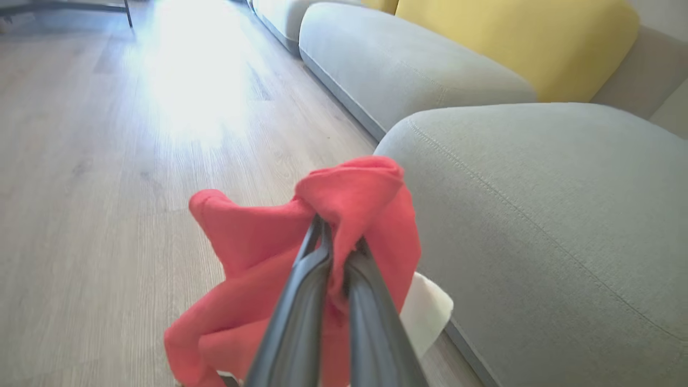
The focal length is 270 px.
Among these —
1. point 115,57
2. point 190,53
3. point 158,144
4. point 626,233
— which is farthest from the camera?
point 190,53

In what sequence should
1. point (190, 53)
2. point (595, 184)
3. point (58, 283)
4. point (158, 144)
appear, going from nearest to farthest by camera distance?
point (595, 184) → point (58, 283) → point (158, 144) → point (190, 53)

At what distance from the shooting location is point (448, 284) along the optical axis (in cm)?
45.3

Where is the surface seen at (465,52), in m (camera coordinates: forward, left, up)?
(1.021, -0.484, 0.563)

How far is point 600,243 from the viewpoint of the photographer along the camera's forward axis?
321mm

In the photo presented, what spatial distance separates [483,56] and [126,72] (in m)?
1.558

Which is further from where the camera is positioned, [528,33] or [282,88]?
[282,88]

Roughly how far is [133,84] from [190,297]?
3.426ft

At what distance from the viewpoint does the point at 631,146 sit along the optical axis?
1.865 ft

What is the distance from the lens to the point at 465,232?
41.3cm

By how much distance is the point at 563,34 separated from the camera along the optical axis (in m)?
0.869

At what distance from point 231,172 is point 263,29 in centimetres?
180.7

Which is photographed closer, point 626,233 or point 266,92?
point 626,233

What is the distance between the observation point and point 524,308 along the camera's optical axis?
0.349m

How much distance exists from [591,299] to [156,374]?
0.625 meters

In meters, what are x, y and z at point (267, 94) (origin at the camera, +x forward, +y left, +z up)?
(1.221, 0.362, 0.465)

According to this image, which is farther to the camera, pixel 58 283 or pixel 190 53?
pixel 190 53

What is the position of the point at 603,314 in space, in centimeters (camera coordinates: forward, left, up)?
(29.0, -29.6, -13.8)

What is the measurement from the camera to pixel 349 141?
1.055m

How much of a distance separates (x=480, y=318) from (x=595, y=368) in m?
0.141

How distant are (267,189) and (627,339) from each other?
748mm

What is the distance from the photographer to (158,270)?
537 millimetres

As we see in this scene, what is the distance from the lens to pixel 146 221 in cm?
61.2
